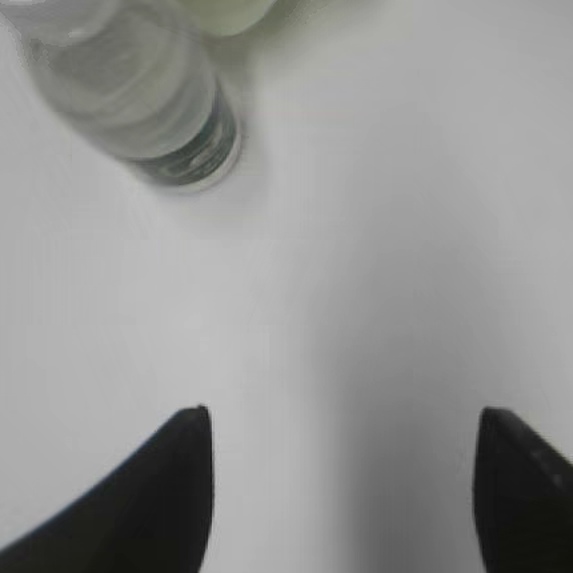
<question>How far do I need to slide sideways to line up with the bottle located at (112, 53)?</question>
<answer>It comes to 75 mm to the left.</answer>
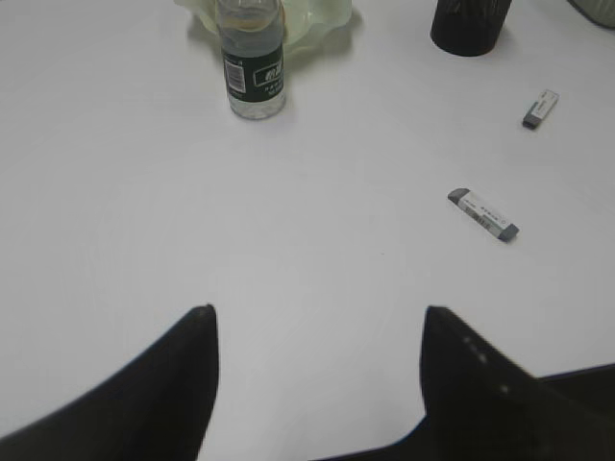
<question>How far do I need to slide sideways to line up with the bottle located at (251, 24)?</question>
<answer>It comes to 53 mm to the left.</answer>
